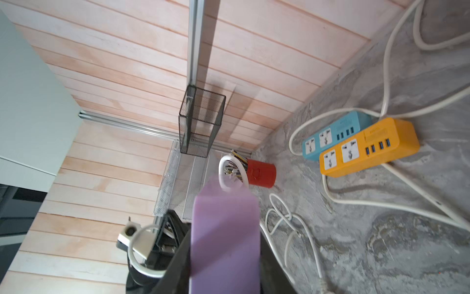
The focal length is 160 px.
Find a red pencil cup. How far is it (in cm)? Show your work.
Position in the image: (262, 170)
Endpoints: (258, 185), (263, 162)
Apparent size = sqrt((263 - 258)^2 + (185 - 162)^2) = 24 px
Physical size ≈ 8.5 cm
Depth = focal length * physical size / apparent size = 160 * 8.5 / 24 = 56.7 cm
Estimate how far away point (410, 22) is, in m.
0.281
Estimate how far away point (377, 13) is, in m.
0.337
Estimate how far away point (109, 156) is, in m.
0.838
